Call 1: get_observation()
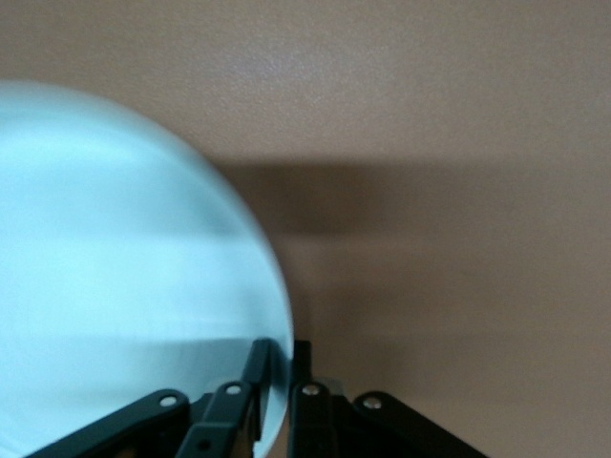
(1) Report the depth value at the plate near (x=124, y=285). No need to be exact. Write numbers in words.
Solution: six inches
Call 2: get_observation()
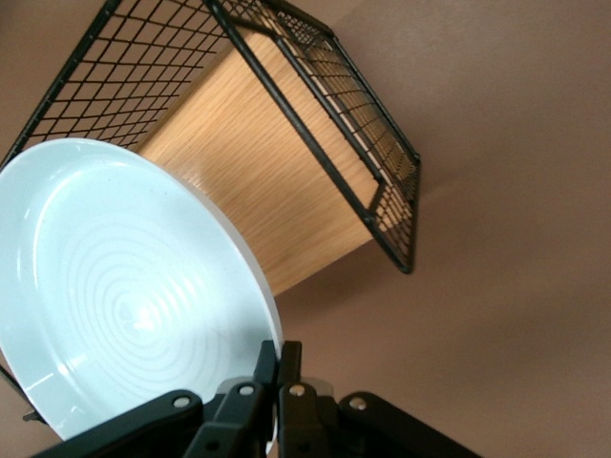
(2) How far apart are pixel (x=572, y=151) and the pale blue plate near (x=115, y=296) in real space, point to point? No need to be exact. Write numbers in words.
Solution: fifteen inches
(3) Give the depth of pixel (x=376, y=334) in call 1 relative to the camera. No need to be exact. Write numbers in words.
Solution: six inches
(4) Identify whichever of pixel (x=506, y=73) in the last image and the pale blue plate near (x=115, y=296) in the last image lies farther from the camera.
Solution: pixel (x=506, y=73) in the last image
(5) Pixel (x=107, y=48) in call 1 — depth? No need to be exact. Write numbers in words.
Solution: five inches
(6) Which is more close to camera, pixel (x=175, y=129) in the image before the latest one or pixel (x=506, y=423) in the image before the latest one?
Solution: pixel (x=175, y=129) in the image before the latest one
